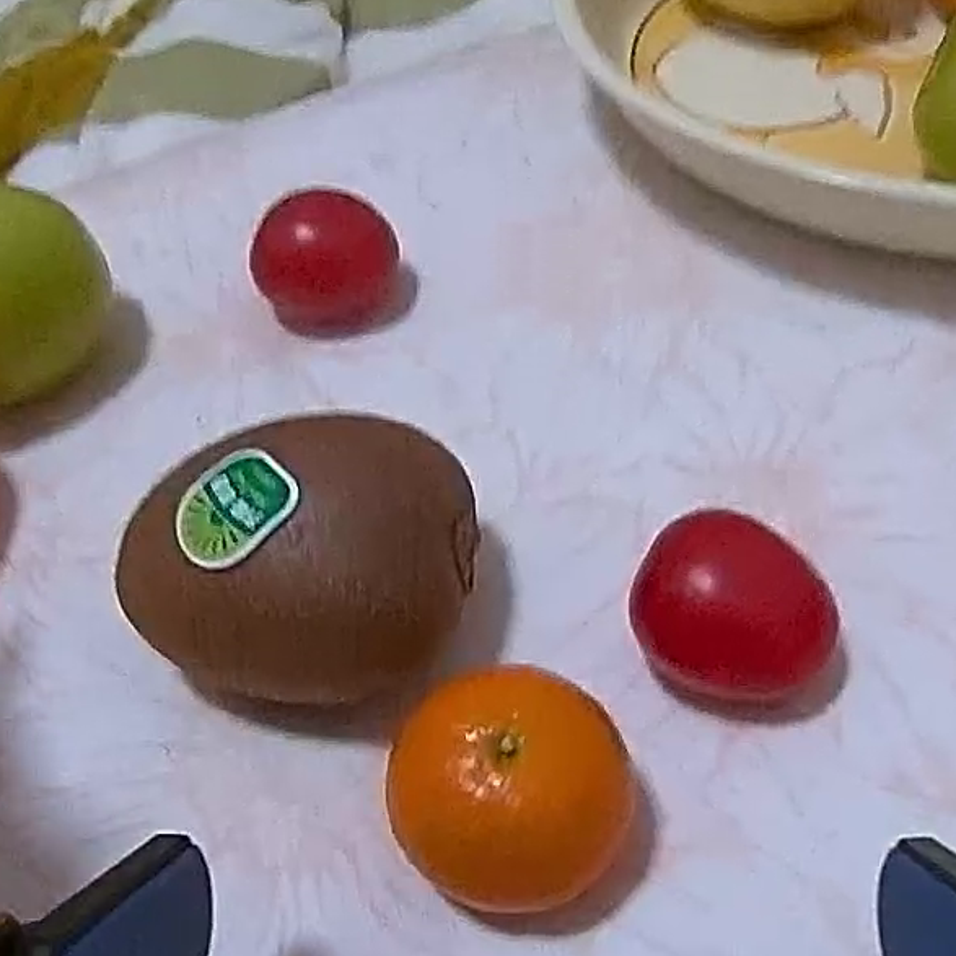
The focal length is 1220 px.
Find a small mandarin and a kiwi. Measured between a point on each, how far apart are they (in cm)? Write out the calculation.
Small mandarin: pixel (508, 790), depth ≈ 17.2 cm
Kiwi: pixel (297, 554), depth ≈ 18.6 cm
Difference in the image plane ≈ 4.7 cm
Depth difference = 18.6 − 17.2 = 1.4 cm
Total distance = √(difference in the image plane² + depth difference²) = √(4.7² + 1.4²) = 4.9 cm
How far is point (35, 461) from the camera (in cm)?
25.8
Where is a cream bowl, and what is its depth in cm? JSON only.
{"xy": [863, 192], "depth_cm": 23.3}
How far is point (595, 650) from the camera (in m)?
0.216
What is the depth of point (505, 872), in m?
0.174
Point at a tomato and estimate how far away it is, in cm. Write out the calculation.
Pixel: (733, 608)
Edges: (634, 575), (837, 654)
Size in the image = √((837 − 634)² + (654 − 575)²) = 218 px
Physical size ≈ 3.6 cm
Distance from the camera = focal length × physical size ÷ size in the image = 1220 × 3.6 ÷ 218 = 20.1 cm
